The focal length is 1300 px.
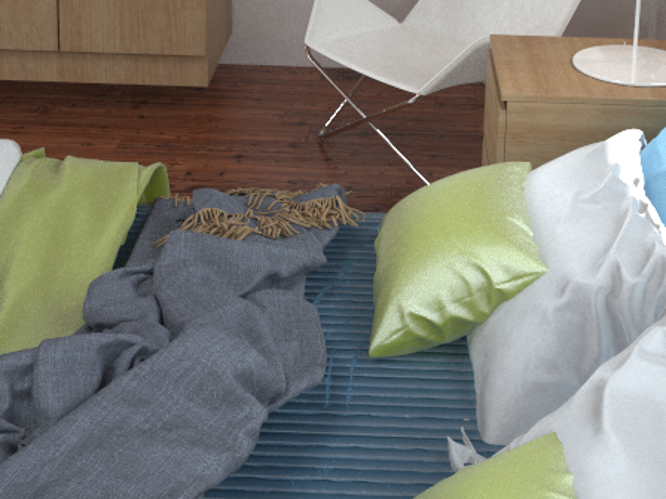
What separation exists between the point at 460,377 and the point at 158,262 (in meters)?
0.53

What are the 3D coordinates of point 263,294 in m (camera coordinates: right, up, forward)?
(-0.11, -0.07, 2.26)

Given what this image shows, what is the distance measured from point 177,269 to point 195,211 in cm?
45

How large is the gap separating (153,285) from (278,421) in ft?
0.99

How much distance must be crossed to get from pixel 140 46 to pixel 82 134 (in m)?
0.31

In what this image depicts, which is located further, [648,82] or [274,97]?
[274,97]

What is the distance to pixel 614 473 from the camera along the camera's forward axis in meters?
1.60

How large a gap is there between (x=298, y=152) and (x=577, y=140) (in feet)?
3.87

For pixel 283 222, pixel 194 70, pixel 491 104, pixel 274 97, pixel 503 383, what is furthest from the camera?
pixel 274 97

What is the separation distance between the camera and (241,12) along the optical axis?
4.41 meters

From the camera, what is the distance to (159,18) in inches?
150

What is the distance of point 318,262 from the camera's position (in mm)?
2387

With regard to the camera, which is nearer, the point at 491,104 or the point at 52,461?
the point at 52,461

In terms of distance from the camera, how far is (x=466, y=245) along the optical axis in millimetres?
2223

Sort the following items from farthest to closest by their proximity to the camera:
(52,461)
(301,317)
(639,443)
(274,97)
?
(274,97) → (301,317) → (52,461) → (639,443)

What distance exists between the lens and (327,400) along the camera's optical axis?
7.06 feet

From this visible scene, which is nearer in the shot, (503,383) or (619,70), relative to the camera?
(503,383)

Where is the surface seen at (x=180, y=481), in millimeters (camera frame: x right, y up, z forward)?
(-187, -276, 1746)

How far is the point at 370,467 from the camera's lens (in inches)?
79.0

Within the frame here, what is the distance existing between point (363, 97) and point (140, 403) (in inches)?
98.9

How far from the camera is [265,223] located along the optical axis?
2.53 meters

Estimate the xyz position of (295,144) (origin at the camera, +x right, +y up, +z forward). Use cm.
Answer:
(-11, 30, 386)

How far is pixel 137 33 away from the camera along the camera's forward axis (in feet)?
12.6
